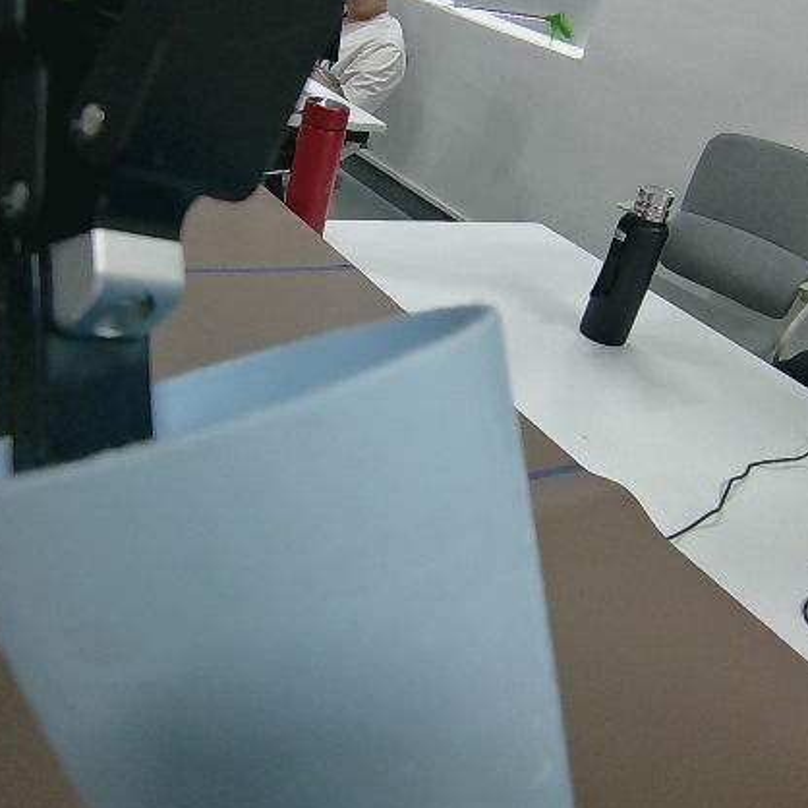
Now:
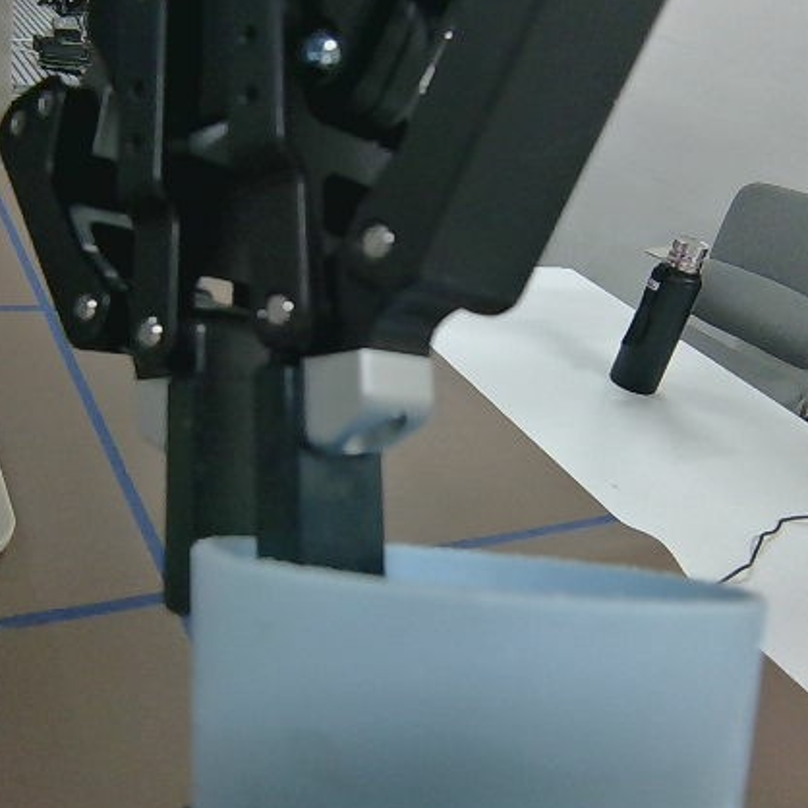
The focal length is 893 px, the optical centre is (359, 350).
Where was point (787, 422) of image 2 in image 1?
[756, 368]
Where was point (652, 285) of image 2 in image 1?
[619, 235]
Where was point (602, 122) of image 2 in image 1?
moved
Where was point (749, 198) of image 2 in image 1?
[718, 148]
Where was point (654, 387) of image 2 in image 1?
[623, 338]
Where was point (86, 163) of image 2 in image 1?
moved
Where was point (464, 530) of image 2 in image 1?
hidden
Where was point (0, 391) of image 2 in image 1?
out of view
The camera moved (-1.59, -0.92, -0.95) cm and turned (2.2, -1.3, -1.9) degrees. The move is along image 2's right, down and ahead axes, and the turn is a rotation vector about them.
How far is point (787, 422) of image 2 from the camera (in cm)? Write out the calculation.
Match in image 1: (756, 368)
Lens distortion: small
With the camera's turn undone = (756, 368) rotated by (-2.2, 1.3, 1.9) degrees = (780, 416)
Shift in x = 780 − 787 = -7 px, too small to triangulate
Estimated depth ≈ 133.2 cm
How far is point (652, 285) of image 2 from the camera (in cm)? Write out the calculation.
Match in image 1: (619, 235)
Lens distortion: small
With the camera's turn undone = (619, 235) rotated by (-2.2, 1.3, 1.9) degrees = (643, 278)
Shift in x = 643 − 652 = -9 px, too small to triangulate
Estimated depth ≈ 124.9 cm
